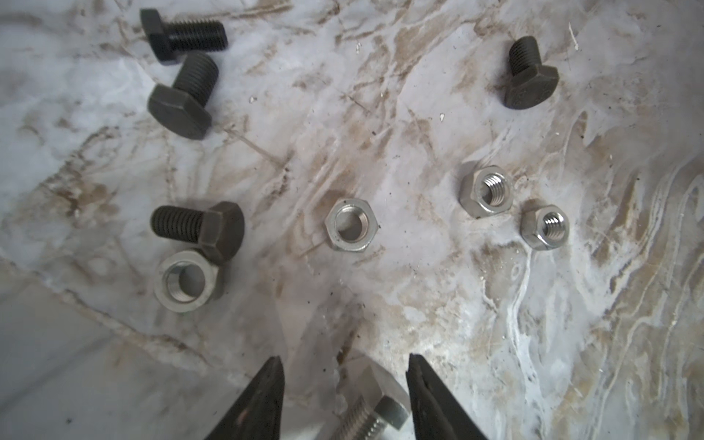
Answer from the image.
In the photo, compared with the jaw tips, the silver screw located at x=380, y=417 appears lower.
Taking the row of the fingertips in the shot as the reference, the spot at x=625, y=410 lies below it.
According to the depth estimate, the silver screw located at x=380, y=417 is 101 millimetres from the camera.
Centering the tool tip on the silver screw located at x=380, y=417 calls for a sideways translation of 13 millimetres to the right.
